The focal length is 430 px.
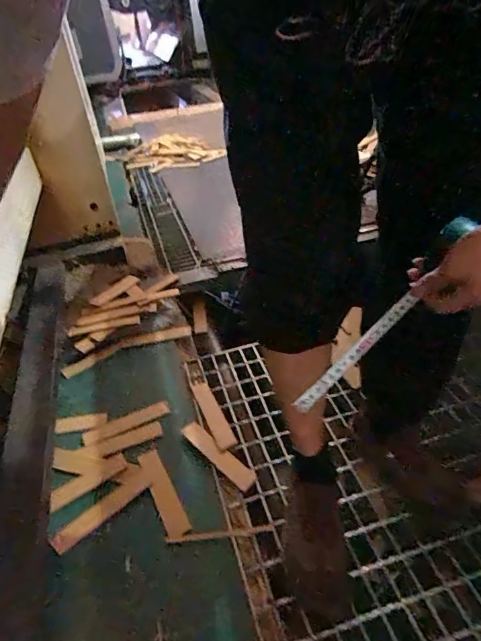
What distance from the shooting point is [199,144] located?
241.9 centimetres

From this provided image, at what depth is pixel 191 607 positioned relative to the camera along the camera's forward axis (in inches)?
25.78

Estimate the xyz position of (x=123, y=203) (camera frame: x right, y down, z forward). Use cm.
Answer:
(-64.0, -64.0, 237.0)

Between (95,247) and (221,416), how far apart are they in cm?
72.6

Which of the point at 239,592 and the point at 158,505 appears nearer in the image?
the point at 239,592

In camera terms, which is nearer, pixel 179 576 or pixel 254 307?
pixel 179 576

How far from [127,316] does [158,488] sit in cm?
54.7

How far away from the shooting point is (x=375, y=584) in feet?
2.149

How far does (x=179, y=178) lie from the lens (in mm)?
2358

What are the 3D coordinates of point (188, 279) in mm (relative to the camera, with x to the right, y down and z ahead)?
(-167, -130, 1384)

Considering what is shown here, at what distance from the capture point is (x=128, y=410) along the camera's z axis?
975 millimetres

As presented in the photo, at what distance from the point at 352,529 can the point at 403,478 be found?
0.435 feet

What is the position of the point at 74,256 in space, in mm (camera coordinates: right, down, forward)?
(-496, -191, 1287)

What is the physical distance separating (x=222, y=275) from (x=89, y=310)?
0.409 metres

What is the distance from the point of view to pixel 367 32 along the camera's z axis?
43.6cm

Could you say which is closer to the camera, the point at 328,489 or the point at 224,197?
the point at 328,489

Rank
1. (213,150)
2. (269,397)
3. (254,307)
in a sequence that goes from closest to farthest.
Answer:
(269,397) < (254,307) < (213,150)

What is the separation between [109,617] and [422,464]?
1.866 feet

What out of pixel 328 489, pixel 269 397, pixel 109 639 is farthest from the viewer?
pixel 269 397

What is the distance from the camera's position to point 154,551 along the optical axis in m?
0.722

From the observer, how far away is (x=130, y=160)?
244.9 centimetres

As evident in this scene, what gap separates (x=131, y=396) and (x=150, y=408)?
0.208 ft

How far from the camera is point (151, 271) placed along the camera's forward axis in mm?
1402
